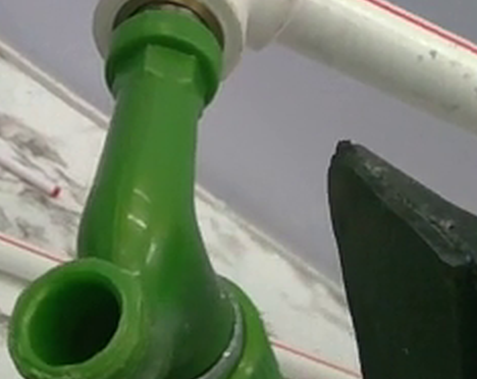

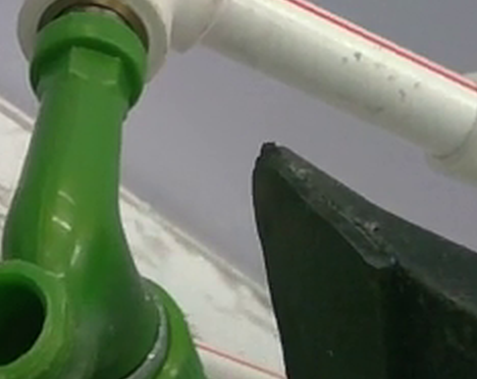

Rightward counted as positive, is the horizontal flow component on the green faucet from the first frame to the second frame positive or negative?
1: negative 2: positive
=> 1: negative
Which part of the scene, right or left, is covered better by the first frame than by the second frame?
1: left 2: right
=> 1: left
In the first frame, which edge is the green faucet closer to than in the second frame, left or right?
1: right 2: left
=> 1: right
